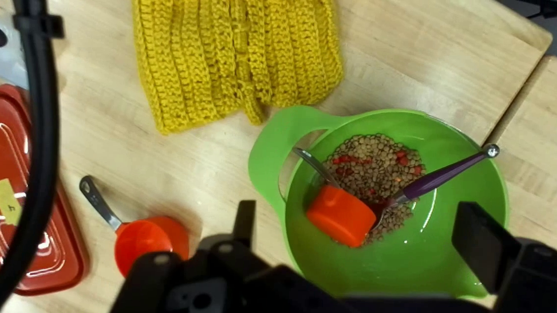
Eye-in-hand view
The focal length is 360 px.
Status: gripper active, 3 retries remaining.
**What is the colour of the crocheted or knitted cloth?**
Mustard yellow

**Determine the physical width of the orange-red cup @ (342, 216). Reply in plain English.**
Maybe 5.9 centimeters.

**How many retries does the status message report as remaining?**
3 retries

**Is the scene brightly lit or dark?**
Brightly lit

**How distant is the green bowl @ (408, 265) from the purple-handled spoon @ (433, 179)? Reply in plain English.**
10.9 centimeters or so.

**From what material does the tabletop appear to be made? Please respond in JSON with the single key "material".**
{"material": "wood"}

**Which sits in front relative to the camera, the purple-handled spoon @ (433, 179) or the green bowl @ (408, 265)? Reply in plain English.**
The purple-handled spoon, by the look of it.

